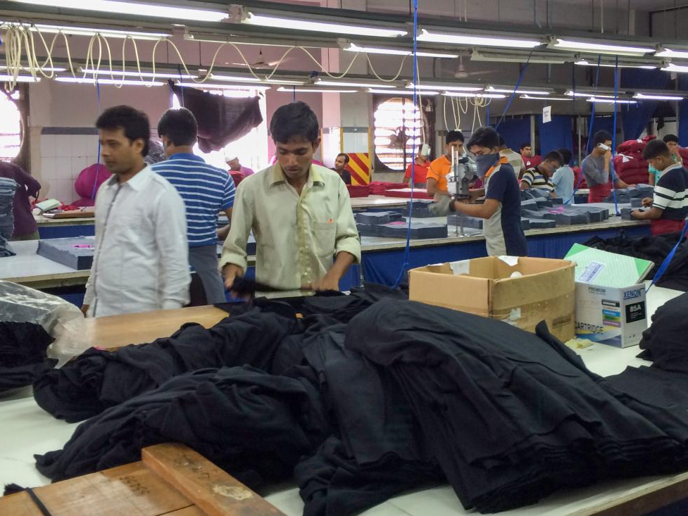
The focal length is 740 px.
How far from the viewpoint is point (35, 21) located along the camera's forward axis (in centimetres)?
427

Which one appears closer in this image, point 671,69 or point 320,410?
point 320,410

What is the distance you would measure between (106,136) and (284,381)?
1.69m

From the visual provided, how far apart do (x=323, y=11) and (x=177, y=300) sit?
2.35m

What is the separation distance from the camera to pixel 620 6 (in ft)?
49.1

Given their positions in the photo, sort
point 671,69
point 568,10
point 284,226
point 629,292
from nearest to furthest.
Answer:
point 629,292 → point 284,226 → point 671,69 → point 568,10

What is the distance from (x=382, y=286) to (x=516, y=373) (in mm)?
1130

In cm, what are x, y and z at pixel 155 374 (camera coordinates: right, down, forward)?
(-42, 26, 165)

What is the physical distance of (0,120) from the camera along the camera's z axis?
36.6 feet

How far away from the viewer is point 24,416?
178 centimetres

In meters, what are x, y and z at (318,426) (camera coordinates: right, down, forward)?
(-0.05, 0.32, 1.39)

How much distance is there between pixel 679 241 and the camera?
3.23 meters

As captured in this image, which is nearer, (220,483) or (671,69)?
(220,483)

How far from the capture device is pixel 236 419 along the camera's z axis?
4.23 ft

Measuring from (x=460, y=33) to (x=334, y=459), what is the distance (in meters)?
4.01

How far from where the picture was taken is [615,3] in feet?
48.1

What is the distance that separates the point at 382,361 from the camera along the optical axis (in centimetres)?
139

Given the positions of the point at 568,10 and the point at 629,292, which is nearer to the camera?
the point at 629,292

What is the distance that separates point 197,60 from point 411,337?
1247cm

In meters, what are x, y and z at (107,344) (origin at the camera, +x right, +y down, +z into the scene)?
(-0.69, 0.25, 2.14)

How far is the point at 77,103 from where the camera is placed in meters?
11.6

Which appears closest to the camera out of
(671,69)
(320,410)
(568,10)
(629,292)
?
(320,410)

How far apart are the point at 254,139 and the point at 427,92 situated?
15.7 feet
